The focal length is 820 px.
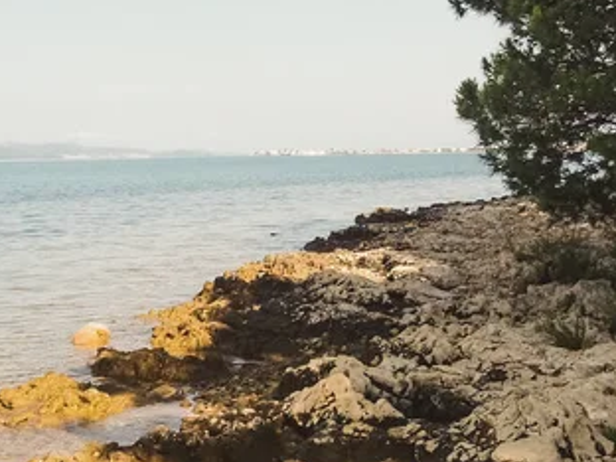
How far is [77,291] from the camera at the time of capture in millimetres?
20311

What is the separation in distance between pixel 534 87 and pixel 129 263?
1704 cm

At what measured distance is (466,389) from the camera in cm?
813

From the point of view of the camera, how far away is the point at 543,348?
9191 millimetres

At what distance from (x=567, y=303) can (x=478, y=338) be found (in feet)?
6.02

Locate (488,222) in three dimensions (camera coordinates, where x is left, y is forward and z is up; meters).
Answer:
(-5.62, 26.43, 0.25)

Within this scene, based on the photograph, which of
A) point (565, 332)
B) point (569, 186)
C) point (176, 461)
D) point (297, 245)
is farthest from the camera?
point (297, 245)

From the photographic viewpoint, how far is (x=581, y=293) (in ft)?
36.4

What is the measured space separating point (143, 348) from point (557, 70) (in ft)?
24.0

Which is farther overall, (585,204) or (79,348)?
(79,348)

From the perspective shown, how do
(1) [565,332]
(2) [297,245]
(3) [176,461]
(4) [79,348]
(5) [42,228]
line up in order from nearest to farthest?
(3) [176,461]
(1) [565,332]
(4) [79,348]
(2) [297,245]
(5) [42,228]

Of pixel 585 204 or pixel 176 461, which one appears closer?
pixel 176 461

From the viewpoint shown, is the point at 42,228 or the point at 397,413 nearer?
the point at 397,413

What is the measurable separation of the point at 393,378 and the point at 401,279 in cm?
674

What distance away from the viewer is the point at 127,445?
902cm

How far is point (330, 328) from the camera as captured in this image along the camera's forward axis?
43.0ft

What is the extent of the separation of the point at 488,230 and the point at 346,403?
55.1ft

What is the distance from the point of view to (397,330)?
1186 cm

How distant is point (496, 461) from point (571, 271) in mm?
7284

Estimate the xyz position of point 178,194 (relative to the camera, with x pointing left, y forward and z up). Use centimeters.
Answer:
(1211, 7644, 337)

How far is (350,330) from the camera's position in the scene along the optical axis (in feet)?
41.7

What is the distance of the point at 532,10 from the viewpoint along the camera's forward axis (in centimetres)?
1154

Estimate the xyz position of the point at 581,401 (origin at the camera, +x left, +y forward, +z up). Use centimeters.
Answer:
(-216, 669, -136)
